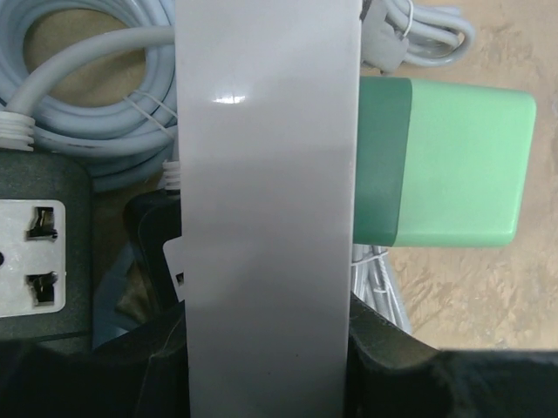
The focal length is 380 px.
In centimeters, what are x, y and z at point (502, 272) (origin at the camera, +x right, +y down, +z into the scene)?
(20.0, 5.7, 32.2)

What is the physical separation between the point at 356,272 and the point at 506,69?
10.58 inches

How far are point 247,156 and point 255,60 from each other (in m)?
0.015

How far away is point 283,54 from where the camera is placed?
0.199ft

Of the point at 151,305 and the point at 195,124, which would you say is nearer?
the point at 195,124

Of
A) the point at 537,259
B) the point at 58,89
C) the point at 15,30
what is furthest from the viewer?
the point at 537,259

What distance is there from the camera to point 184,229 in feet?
0.211

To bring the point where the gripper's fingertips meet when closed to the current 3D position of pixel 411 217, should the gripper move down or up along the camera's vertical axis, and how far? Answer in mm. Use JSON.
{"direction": "up", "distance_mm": 24}

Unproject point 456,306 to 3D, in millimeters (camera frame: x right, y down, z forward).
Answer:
(143, 79, 293)

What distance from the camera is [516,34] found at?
342 millimetres

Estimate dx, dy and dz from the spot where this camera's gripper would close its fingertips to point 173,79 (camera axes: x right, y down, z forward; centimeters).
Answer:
(-4.6, -8.2, 1.6)

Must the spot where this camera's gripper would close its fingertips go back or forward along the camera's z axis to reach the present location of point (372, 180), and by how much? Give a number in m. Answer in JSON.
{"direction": "back", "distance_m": 0.063}

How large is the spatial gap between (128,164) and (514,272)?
33.5 cm

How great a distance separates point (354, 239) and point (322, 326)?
27 mm

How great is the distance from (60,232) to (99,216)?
64 millimetres

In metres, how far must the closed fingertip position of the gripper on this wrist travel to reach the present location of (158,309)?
0.050

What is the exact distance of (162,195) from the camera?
14.9 cm

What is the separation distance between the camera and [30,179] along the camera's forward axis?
11.1 cm

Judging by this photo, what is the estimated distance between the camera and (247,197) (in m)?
0.065

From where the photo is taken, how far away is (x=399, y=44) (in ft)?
0.697

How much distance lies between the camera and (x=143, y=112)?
0.156 metres

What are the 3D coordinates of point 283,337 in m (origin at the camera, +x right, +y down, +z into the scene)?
(0.001, 0.024, 0.069)

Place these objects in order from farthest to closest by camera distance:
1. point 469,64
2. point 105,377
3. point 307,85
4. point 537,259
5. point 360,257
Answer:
point 537,259
point 469,64
point 360,257
point 307,85
point 105,377

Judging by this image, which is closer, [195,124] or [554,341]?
[195,124]

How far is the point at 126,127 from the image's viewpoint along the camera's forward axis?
0.153m
